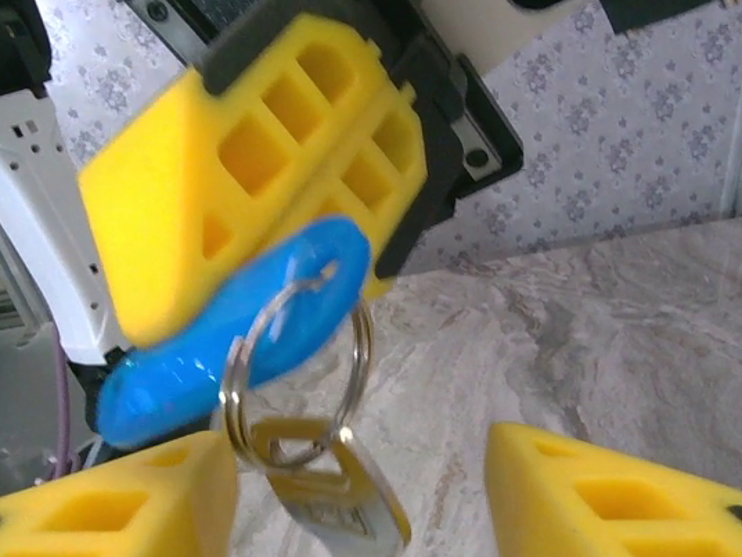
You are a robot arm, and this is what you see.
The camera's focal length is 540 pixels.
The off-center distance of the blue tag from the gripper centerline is 2.7 centimetres left.
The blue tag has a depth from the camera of 7.3 centimetres.
